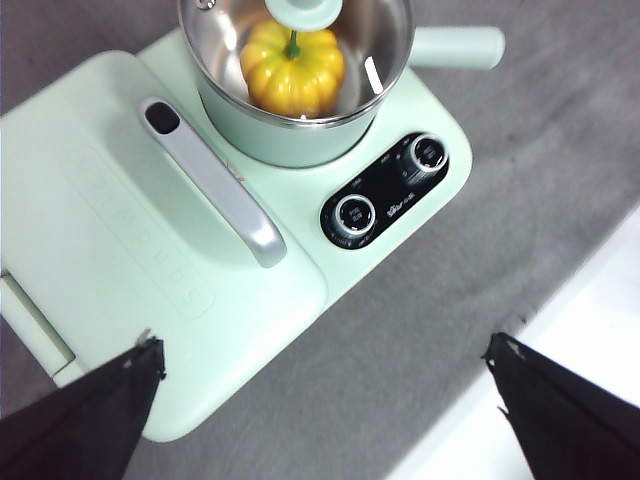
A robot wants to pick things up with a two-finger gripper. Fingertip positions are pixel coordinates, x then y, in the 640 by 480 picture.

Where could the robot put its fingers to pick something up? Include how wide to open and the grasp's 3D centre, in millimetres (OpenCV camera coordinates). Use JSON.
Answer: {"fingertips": [[329, 243], [370, 194]], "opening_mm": 55, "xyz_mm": [19, -18, 373]}

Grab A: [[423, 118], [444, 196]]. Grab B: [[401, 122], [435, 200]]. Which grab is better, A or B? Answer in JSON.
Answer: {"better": "A", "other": "blocked"}

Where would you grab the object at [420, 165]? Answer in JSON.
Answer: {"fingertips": [[420, 122], [425, 199]]}

